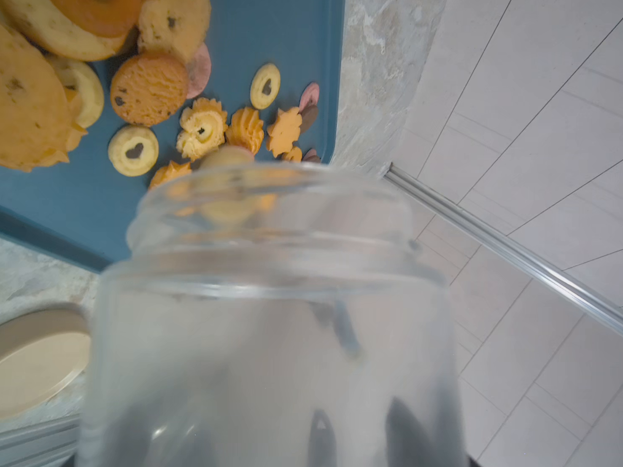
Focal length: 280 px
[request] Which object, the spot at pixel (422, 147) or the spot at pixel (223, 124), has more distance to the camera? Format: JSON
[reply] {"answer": "spot at pixel (422, 147)"}
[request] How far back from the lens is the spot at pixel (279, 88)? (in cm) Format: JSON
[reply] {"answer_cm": 23.7}
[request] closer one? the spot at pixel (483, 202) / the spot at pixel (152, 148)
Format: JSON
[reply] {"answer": "spot at pixel (152, 148)"}
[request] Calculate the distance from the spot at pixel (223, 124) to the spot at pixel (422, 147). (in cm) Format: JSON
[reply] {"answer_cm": 63.7}
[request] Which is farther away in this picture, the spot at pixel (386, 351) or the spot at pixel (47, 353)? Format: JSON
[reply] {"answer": "spot at pixel (47, 353)"}
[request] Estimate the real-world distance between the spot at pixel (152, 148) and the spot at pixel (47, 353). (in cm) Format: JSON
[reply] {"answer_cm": 16.3}
